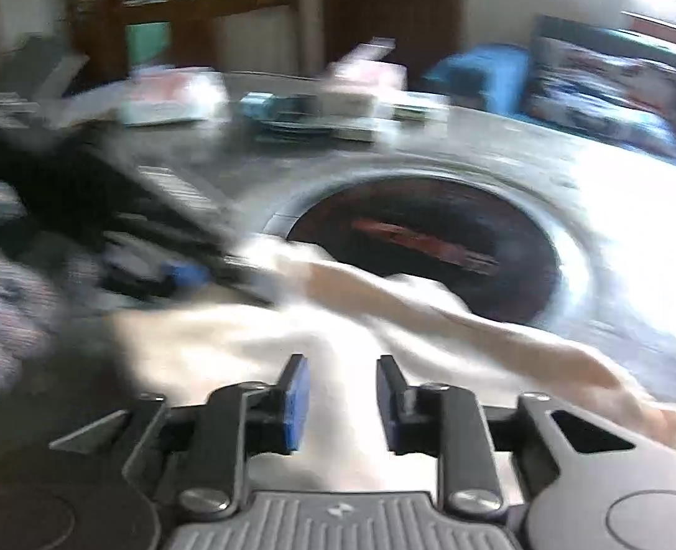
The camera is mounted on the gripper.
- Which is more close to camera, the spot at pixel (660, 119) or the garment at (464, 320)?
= garment at (464, 320)
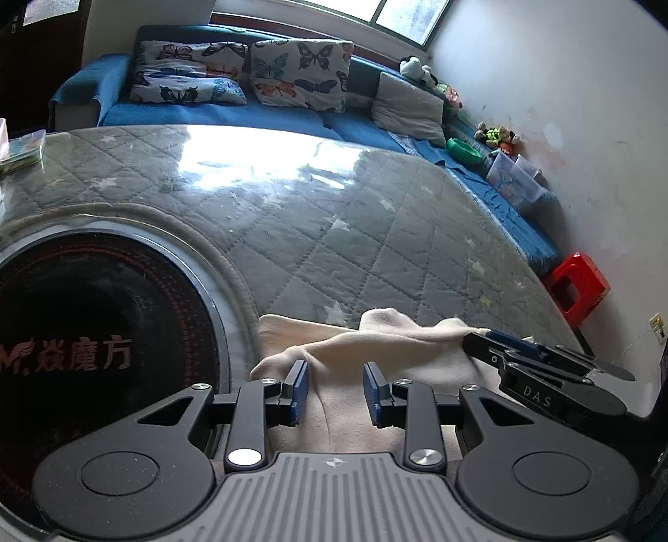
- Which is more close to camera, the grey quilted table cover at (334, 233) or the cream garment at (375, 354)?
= cream garment
